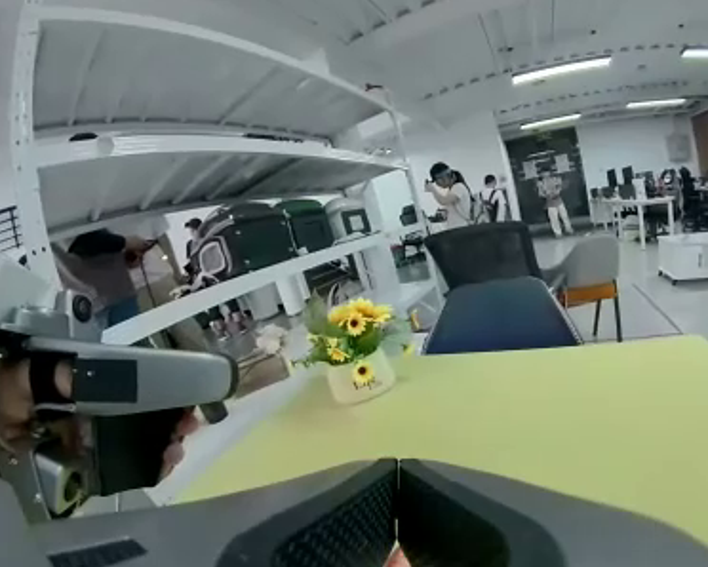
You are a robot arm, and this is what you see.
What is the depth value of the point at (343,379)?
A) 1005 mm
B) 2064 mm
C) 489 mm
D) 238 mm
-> C) 489 mm
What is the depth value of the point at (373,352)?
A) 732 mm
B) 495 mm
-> B) 495 mm
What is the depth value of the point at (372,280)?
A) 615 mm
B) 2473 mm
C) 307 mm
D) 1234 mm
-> B) 2473 mm
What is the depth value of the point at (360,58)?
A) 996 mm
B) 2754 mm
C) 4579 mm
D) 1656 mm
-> B) 2754 mm
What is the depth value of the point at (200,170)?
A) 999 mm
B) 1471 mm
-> A) 999 mm
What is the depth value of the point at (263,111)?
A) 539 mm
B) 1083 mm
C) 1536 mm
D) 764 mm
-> C) 1536 mm
